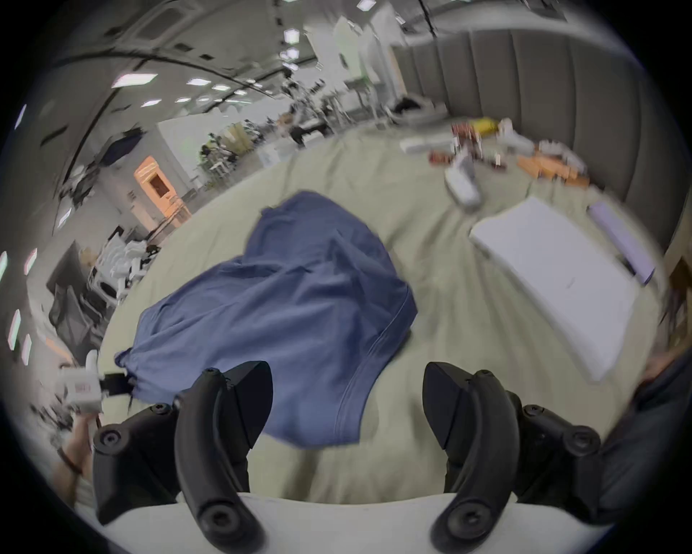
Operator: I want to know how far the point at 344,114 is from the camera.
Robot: about 3284 millimeters
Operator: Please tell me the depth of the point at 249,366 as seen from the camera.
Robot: about 90 millimeters
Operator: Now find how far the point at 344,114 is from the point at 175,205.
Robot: about 5927 millimeters
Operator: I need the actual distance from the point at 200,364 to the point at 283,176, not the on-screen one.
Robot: about 566 millimeters
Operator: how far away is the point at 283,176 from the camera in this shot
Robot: about 579 millimeters
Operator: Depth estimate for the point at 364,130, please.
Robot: about 677 millimeters
